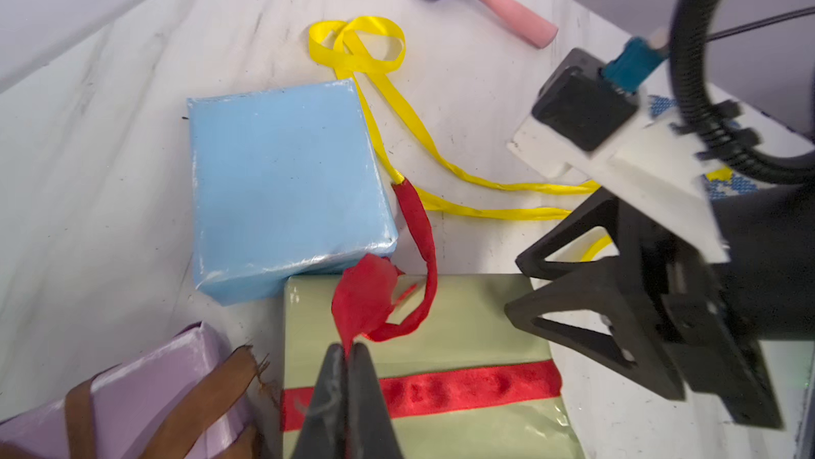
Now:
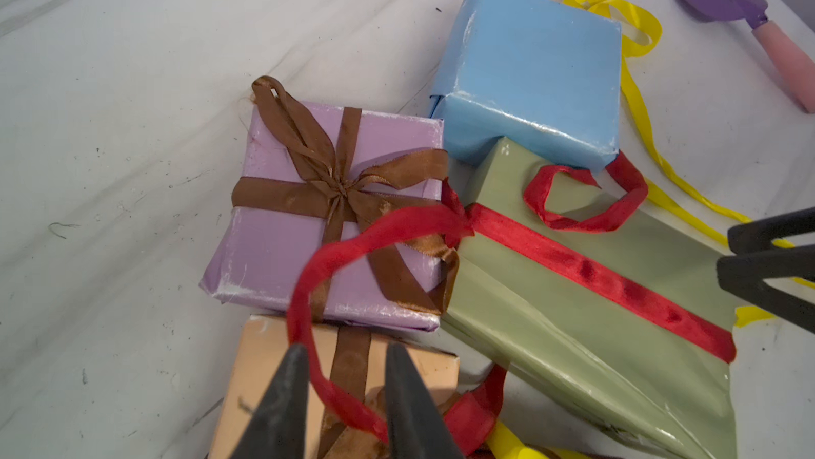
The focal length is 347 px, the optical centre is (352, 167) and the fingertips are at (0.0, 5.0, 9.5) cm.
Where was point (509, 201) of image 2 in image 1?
[316, 360]
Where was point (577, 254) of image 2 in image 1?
[401, 378]
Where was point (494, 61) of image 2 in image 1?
[235, 207]
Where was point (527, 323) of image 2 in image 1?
out of view
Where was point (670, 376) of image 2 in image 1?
[521, 455]
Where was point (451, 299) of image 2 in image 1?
out of view
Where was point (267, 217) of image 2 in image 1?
out of view
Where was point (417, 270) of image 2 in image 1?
out of view
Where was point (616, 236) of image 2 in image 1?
[428, 325]
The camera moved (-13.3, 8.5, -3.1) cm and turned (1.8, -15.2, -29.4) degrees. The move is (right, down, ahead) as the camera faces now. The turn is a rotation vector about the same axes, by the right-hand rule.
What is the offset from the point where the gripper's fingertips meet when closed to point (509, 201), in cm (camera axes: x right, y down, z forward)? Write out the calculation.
In image 1: (316, 360)
Lens distortion: small
With the camera's turn undone = (316, 360) rotated by (-1.8, 15.2, 29.4) degrees = (312, 349)
Disparity in x = 312 − 509 = -197 px
Pixels from centre = 312 − 352 = -40 px
Depth = (focal length × move right − pixels from centre × move ahead) / disparity = (347 × (-13.3) − (-40) × (-3.1)) / (-197) = (-4615.1 − 124) / (-197) = -4739.1 / (-197) = 24.1 cm
Right of the camera ≈ 10.9 cm
Down from the camera ≈ 2.2 cm
From the fingertips = (right, down, depth) − fingertips = (10.9, 2.2, 24.1) − (0.0, 5.0, 9.5) = (10.9, -2.8, 14.6) cm
Would the fingertips close on that exact spot? no
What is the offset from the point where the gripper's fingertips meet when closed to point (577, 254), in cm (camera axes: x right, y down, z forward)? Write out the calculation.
In image 1: (401, 378)
Lens distortion: small
With the camera's turn undone = (401, 378) rotated by (-1.8, 15.2, 29.4) degrees = (375, 420)
Disparity in x = 375 − 577 = -202 px
Pixels from centre = 375 − 352 = 23 px
Depth = (focal length × move right − pixels from centre × move ahead) / disparity = (347 × (-13.3) − 23 × (-3.1)) / (-202) = (-4615.1 − (-71.3)) / (-202) = -4543.8 / (-202) = 22.5 cm
Right of the camera ≈ 14.7 cm
Down from the camera ≈ 5.3 cm
From the fingertips = (right, down, depth) − fingertips = (14.7, 5.3, 22.5) − (0.0, 5.0, 9.5) = (14.7, 0.3, 13.0) cm
Would the fingertips close on that exact spot? no
